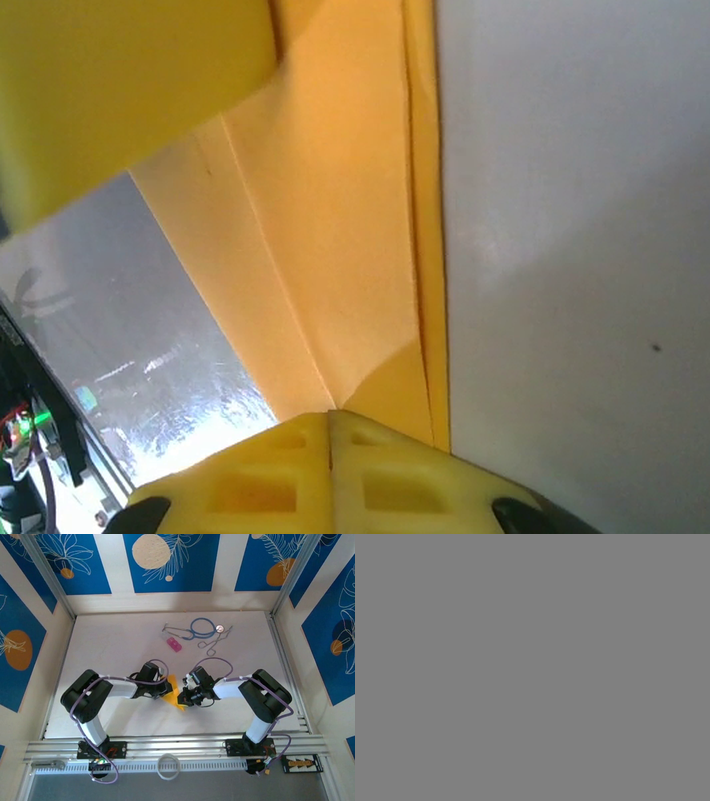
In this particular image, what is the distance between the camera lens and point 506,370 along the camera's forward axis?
0.212 ft

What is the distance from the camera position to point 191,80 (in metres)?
0.060

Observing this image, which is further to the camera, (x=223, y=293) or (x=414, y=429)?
(x=223, y=293)

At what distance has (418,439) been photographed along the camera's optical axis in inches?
3.16

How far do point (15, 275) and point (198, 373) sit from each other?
22.1cm

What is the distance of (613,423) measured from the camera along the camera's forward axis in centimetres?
5.7

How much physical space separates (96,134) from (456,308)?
1.84 inches

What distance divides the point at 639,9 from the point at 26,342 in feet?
1.289

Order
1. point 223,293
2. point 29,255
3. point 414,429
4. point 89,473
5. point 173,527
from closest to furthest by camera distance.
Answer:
1. point 173,527
2. point 414,429
3. point 223,293
4. point 29,255
5. point 89,473

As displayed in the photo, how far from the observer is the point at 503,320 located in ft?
0.205

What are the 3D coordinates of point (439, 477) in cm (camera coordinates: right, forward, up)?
(1.1, 7.2, -2.8)

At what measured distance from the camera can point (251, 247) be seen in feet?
0.310

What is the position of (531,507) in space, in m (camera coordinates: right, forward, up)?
(0.021, 0.063, -0.028)

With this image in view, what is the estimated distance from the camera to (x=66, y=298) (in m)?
0.216

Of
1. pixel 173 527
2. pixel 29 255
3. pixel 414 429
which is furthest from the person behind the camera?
pixel 29 255

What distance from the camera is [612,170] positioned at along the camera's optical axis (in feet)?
0.158

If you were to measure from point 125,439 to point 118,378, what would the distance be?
0.043 meters

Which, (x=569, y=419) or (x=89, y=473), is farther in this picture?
(x=89, y=473)

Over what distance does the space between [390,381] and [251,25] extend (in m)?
0.053

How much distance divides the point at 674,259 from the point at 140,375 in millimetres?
166

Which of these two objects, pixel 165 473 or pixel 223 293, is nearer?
pixel 223 293

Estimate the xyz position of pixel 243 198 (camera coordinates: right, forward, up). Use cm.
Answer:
(-2.0, 9.1, 1.2)

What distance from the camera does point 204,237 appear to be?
107 millimetres
